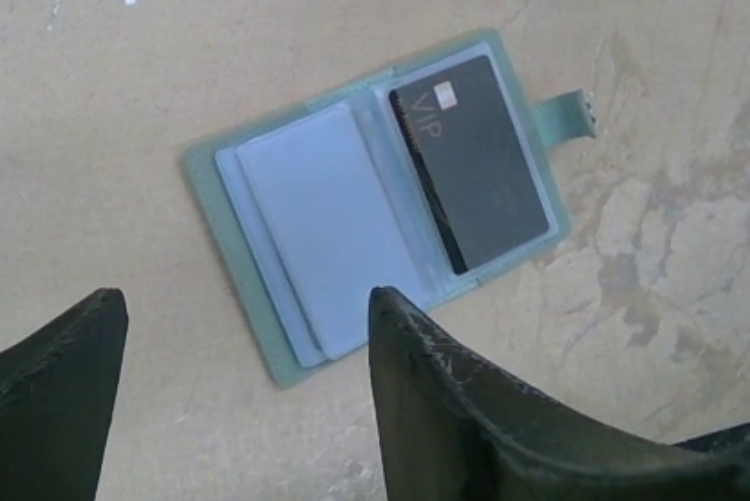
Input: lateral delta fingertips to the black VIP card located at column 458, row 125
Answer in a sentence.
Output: The lateral shift required before the jaws line up with the black VIP card located at column 458, row 125 is 3.4 in to the right.
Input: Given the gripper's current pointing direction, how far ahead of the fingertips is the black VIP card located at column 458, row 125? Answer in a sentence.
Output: Projected onto the approach axis, the distance from the fingertips to the black VIP card located at column 458, row 125 comes to 5.7 in.
